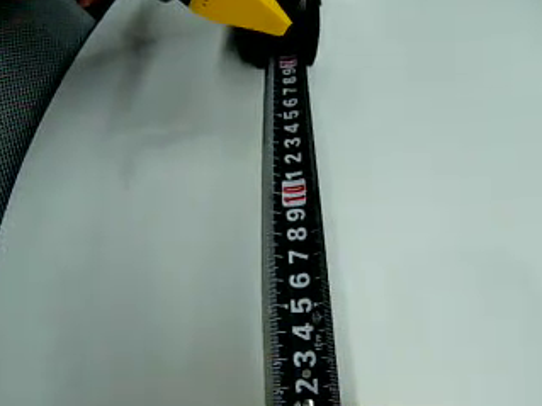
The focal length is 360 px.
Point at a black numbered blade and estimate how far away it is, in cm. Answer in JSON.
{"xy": [304, 396], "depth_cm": 10.7}
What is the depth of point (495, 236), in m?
0.152
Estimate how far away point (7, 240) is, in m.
0.162
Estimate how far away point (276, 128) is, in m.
0.163
